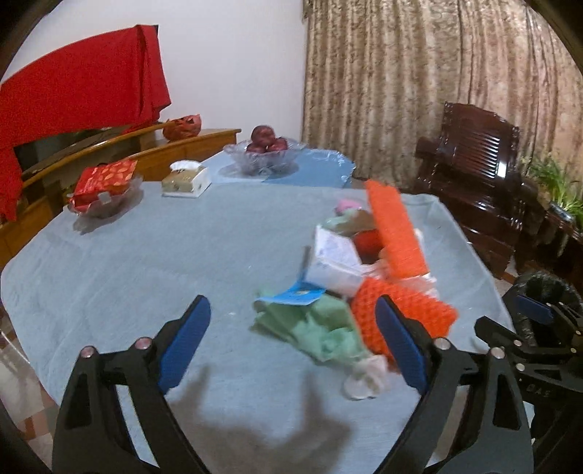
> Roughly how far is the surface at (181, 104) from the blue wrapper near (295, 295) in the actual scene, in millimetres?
Just about 1702 millimetres.
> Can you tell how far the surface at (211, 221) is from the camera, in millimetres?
The camera is 419 millimetres from the surface at (211, 221).
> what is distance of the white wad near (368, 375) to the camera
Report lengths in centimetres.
15.7 centimetres from the camera.
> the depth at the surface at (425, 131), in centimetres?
It's about 159.7 centimetres away.
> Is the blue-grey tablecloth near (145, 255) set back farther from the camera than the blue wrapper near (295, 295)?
yep
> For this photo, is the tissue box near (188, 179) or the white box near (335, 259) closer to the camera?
The white box is nearer.
